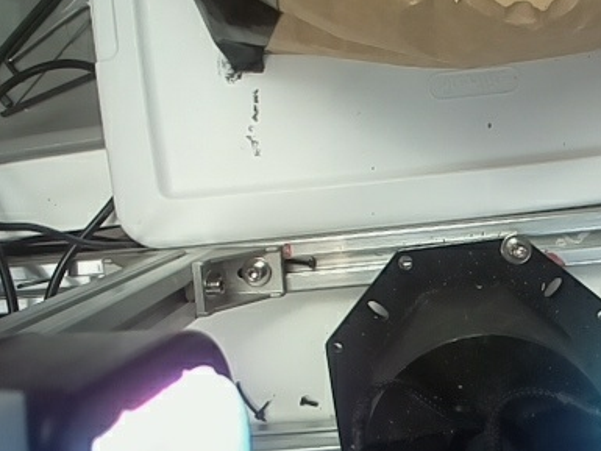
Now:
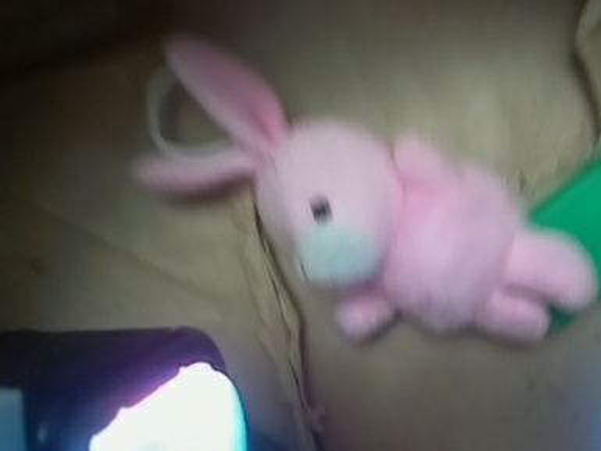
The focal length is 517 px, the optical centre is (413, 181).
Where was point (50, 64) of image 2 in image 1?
out of view
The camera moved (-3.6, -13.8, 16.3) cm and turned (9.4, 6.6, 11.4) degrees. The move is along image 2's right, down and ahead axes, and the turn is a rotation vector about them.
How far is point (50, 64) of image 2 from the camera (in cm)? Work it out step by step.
In image 1: out of view, so can't triangulate
Depth ≈ 13.6 cm
